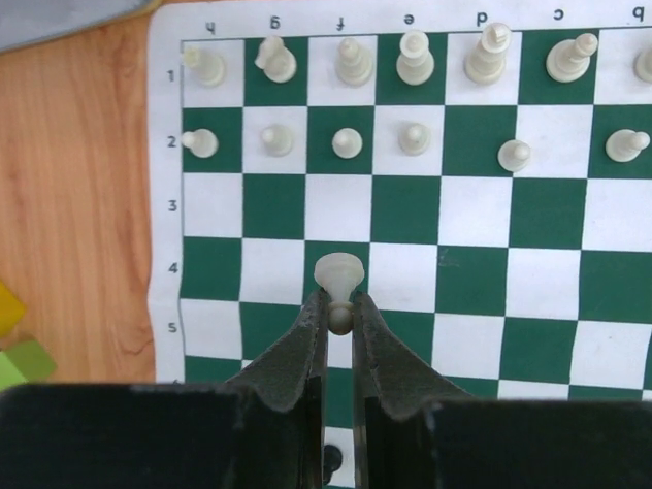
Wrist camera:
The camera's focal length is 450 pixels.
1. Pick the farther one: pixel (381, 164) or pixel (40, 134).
Between pixel (381, 164) and pixel (40, 134), the one lying at greater depth is pixel (40, 134).
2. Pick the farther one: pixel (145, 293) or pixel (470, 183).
Between pixel (145, 293) and pixel (470, 183), the one lying at greater depth is pixel (145, 293).
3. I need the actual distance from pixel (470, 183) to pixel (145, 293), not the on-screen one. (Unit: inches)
Measured point to point, pixel (470, 183) and pixel (145, 293) are 8.0 inches apart.
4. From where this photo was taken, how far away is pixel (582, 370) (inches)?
The depth of pixel (582, 370) is 9.1 inches.
